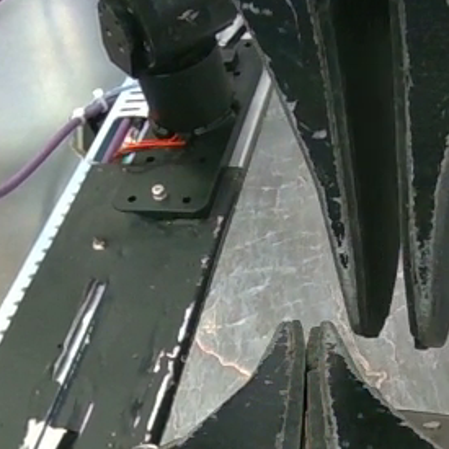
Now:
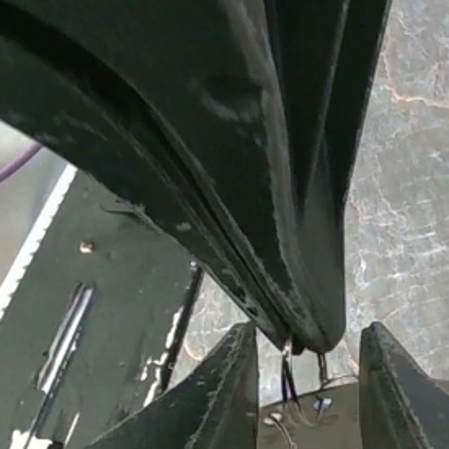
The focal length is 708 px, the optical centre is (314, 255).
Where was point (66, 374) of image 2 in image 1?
[79, 366]
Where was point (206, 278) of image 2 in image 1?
[217, 275]
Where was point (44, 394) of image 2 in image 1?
[59, 385]
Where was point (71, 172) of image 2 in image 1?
[82, 172]
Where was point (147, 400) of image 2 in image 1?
[163, 392]
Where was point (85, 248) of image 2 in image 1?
[98, 246]
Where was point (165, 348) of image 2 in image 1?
[177, 342]
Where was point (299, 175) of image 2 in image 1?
moved
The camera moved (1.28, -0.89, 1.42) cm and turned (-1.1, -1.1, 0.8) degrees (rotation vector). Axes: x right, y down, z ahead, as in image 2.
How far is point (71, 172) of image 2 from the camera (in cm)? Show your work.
In image 1: (82, 172)
Lens distortion: small
Corrected for the turn = (82, 172) rotated by (1.1, 1.1, -0.8) degrees = (95, 162)
Parallax in x = 95 − 71 = 24 px
Pixels from centre = 95 − 314 = -219 px
Depth = (focal length × move right − pixels from centre × move ahead) / parallax = (708 × 1.28 − (-219) × 1.42) / 24 = (906.24 − (-310.98)) / 24 = 1217.22 / 24 = 50.7 cm
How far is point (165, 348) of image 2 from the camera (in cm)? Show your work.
In image 1: (177, 342)
Lens distortion: small
Corrected for the turn = (177, 342) rotated by (1.1, 1.1, -0.8) degrees = (192, 330)
Parallax in x = 192 − 165 = 27 px
Pixels from centre = 192 − 314 = -122 px
Depth = (focal length × move right − pixels from centre × move ahead) / parallax = (708 × 1.28 − (-122) × 1.42) / 27 = (906.24 − (-173.24)) / 27 = 1079.48 / 27 = 40.0 cm
